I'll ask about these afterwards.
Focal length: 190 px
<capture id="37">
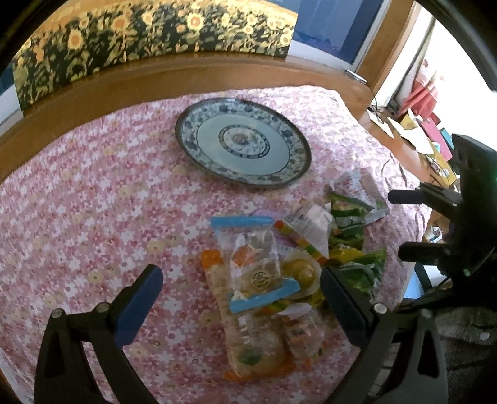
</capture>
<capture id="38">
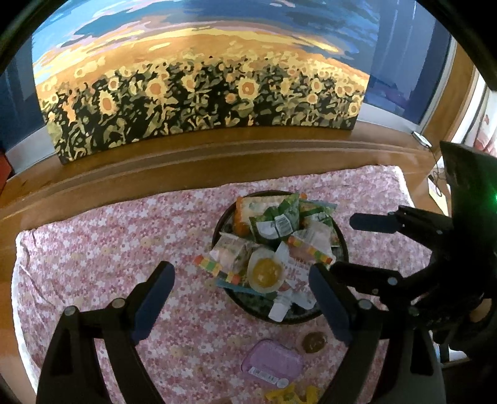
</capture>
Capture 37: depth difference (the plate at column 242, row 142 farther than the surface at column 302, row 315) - 0.123 metres
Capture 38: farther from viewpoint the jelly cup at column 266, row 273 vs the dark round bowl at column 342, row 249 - the dark round bowl
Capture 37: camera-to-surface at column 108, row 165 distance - 0.167 metres
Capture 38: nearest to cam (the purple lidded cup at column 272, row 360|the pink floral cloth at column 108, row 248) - the purple lidded cup
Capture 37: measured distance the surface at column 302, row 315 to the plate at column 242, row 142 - 0.205 metres
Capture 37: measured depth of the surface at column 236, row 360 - 0.097 metres
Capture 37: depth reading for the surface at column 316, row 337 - 0.099 metres
